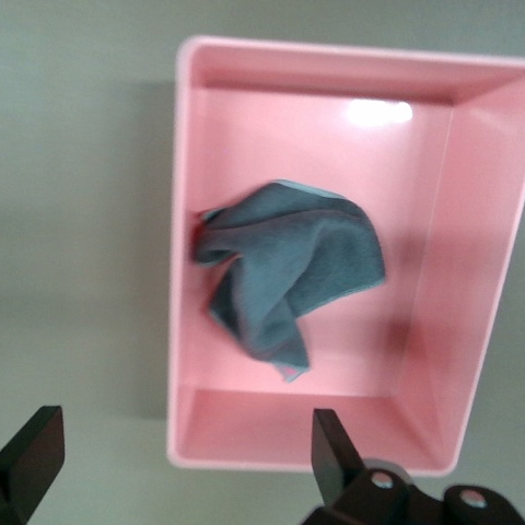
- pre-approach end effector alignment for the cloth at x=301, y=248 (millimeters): 81 right; 50 up
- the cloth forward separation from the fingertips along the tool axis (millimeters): 199
